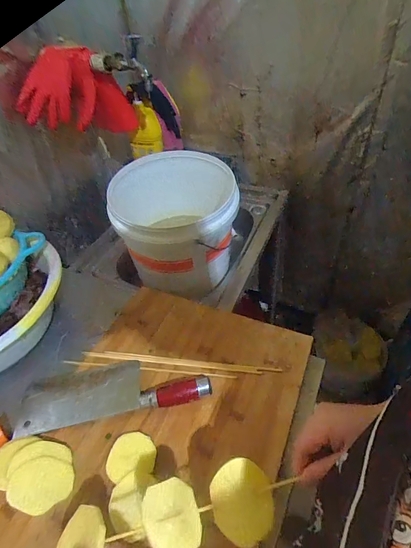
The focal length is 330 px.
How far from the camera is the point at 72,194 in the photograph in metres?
1.125

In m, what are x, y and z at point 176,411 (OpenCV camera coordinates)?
(-0.044, 0.205, 0.493)

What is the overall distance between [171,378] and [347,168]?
0.884 m

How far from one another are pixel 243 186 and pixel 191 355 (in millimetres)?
817

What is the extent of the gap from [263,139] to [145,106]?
1.507 ft

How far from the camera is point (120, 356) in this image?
0.585 m

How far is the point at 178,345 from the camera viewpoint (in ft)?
1.904

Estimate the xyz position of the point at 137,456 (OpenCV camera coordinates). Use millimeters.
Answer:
(-91, 246, 445)

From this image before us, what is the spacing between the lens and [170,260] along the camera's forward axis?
780mm

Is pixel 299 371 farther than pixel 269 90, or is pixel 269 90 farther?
pixel 269 90

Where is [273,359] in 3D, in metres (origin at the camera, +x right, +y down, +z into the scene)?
(0.114, 0.143, 0.552)

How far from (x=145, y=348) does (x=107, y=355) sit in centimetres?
6.9

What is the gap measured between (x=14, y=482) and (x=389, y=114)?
1.132 meters

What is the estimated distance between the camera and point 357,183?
3.537ft

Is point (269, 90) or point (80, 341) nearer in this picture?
point (80, 341)

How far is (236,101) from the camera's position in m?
1.210

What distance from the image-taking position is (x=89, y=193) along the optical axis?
44.99 inches

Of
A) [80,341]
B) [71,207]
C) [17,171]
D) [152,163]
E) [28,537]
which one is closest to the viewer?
[28,537]

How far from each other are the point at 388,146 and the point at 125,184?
2.567 feet

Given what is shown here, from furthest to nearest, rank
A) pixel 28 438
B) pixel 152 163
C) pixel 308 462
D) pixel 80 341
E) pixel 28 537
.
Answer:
pixel 152 163, pixel 80 341, pixel 28 438, pixel 28 537, pixel 308 462

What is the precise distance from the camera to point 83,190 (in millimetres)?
1128

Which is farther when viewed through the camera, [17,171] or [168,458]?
[17,171]

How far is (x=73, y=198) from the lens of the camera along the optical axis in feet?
3.712
